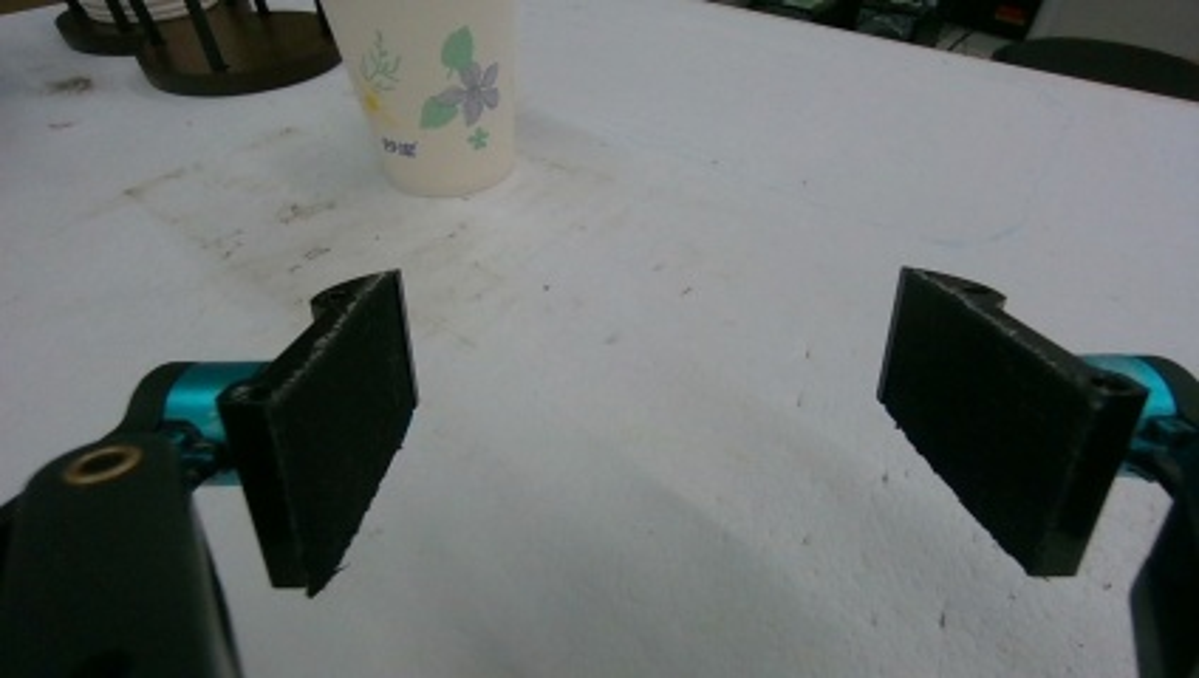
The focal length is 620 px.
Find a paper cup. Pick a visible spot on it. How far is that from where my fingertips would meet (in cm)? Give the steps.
Where the fingertips would meet: pixel (647, 374), depth ≈ 11.2 cm
Paper cup: pixel (425, 49), depth ≈ 19.8 cm
Forward = object depth − fingertip depth = 19.8 − 11.2 = 8.6 cm
Right of the fingertips ≈ -6.5 cm
Down from the fingertips ≈ -10.0 cm
Total distance = √(forward² + right² + down²) = √(8.6² + (-6.5)² + (-10.0)²) = 14.7 cm
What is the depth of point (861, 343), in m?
0.18
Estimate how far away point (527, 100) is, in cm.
30.5
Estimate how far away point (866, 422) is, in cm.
15.7
